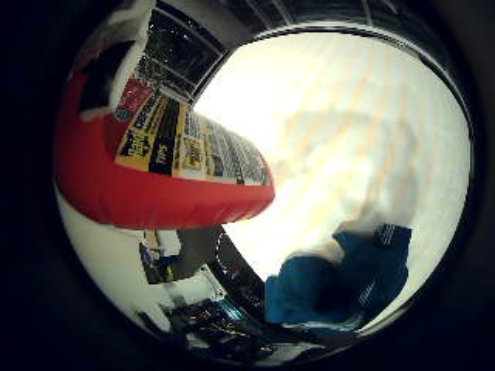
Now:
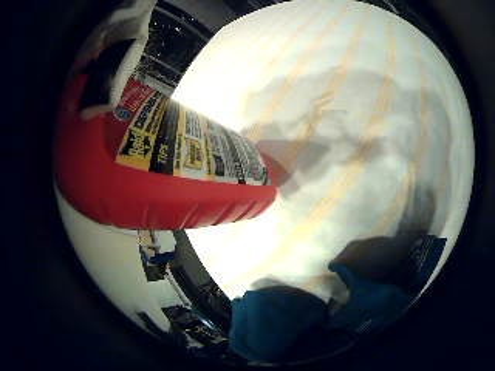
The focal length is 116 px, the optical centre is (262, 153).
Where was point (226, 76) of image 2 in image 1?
[261, 113]
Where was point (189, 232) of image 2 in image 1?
[231, 229]
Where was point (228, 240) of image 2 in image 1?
[270, 229]
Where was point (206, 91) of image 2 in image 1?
[242, 121]
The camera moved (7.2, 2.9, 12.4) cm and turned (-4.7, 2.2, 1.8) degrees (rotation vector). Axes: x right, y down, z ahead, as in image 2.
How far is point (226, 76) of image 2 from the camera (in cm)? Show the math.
Match in image 1: (261, 113)
Lens distortion: too large to triangulate
Depth by eye ~ 27.0 cm
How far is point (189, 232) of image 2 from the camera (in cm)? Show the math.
Match in image 1: (231, 229)
Lens distortion: too large to triangulate
Depth by eye ~ 21.7 cm
